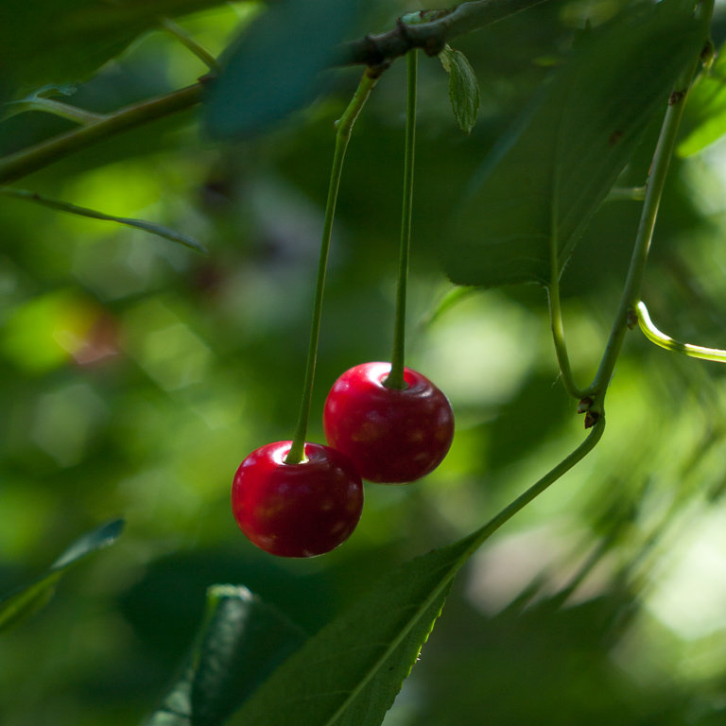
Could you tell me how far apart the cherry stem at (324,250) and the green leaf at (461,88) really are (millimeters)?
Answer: Straight line: 31 mm.
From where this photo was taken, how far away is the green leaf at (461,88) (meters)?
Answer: Around 0.200 m.
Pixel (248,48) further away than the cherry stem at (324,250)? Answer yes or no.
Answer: No
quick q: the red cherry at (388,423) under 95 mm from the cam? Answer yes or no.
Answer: No
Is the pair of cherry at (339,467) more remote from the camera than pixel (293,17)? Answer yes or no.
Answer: Yes
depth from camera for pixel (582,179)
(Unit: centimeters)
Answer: That's 19.6 cm.
